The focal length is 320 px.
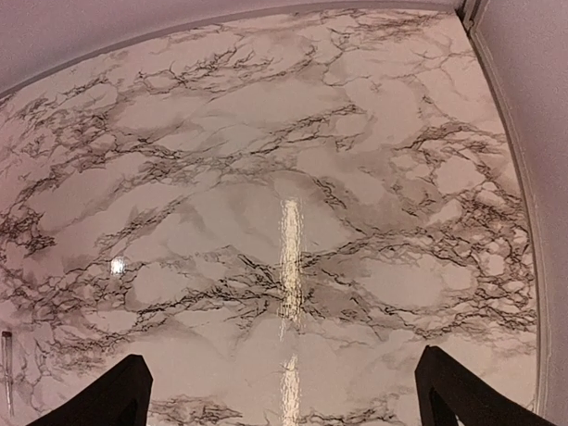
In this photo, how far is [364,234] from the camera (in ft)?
0.958

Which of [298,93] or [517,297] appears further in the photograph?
[298,93]

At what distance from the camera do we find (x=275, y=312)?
11.13 inches

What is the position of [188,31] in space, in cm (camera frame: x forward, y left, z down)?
(40.9, 14.1, -27.0)

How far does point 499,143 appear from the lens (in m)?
0.298

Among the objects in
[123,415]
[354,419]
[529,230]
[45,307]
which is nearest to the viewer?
[123,415]

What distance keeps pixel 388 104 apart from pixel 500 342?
0.905ft

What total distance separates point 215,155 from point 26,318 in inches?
13.41

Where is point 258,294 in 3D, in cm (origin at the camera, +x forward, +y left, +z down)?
(29.0, 2.3, 7.5)

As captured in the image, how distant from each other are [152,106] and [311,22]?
240 millimetres

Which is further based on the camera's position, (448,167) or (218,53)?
(218,53)

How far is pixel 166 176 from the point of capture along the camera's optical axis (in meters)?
0.339

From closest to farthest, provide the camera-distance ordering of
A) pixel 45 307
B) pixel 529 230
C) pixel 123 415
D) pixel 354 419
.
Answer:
pixel 123 415 < pixel 354 419 < pixel 529 230 < pixel 45 307

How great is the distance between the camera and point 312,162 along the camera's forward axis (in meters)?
0.320

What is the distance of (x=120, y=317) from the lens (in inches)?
11.81

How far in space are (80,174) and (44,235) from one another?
0.099m

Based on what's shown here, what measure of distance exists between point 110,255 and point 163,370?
5.55 inches

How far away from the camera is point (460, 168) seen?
0.297 metres

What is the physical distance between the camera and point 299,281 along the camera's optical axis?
0.944 ft

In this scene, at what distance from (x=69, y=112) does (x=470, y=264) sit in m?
0.567

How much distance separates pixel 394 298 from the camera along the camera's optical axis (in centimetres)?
27.2

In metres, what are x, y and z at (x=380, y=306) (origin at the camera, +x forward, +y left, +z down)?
(0.272, -0.087, 0.084)
